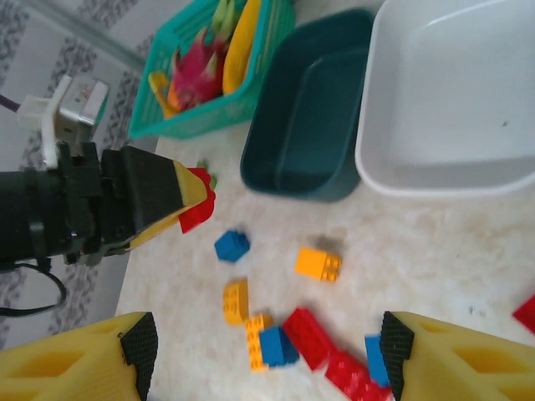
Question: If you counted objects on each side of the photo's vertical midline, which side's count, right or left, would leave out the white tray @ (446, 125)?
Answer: left

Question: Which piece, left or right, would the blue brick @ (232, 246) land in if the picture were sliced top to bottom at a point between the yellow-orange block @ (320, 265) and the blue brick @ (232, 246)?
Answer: left

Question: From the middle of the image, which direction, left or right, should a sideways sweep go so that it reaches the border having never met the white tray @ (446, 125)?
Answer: left

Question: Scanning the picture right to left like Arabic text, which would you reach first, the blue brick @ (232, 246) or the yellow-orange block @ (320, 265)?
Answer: the yellow-orange block

